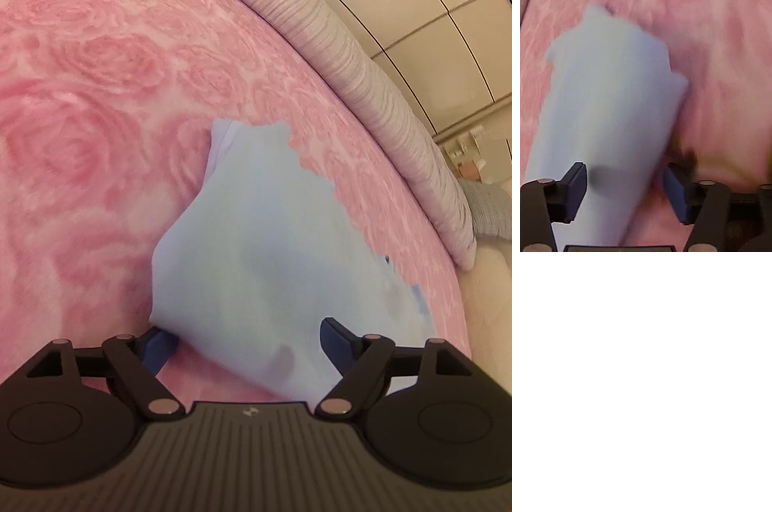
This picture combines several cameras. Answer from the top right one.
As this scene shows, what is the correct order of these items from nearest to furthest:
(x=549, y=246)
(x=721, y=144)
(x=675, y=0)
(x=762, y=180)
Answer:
1. (x=549, y=246)
2. (x=762, y=180)
3. (x=721, y=144)
4. (x=675, y=0)

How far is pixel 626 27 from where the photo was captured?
0.17 meters

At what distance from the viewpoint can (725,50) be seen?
0.14m

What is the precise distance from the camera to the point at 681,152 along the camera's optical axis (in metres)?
0.16

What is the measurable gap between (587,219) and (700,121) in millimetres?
85

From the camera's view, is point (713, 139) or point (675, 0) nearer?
point (713, 139)

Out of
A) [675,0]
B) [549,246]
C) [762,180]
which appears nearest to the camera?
[549,246]

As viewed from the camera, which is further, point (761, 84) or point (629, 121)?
point (629, 121)

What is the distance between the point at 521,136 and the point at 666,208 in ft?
1.44

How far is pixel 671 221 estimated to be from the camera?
0.507ft

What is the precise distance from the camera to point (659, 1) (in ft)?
0.67

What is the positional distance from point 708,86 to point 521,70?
0.57 meters

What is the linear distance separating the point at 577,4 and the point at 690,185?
1.189 feet

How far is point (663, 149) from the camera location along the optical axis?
16.5cm

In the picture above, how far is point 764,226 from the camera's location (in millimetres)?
69

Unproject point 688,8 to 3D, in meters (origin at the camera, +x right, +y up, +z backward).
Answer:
(0.030, 0.079, -0.175)

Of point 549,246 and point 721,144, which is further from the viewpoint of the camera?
point 721,144

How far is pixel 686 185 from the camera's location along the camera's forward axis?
10.3cm

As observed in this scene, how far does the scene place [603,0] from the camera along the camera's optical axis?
298mm

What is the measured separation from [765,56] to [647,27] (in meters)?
0.12

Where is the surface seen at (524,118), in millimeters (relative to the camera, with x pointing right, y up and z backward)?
(-244, 12, -521)

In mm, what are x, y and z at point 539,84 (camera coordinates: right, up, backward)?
(-189, 72, -466)

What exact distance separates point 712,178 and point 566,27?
350 millimetres
